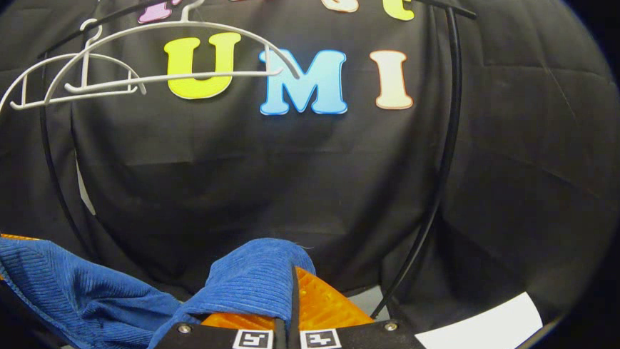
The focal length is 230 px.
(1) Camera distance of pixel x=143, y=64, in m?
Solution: 0.666 m
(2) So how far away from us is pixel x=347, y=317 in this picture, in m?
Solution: 0.086 m
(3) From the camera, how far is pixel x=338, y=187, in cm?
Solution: 93.4 cm
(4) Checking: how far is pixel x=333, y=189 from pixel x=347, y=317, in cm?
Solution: 85.0 cm
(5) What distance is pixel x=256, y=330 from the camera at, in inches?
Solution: 2.8 in
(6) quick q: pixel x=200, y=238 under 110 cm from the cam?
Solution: yes
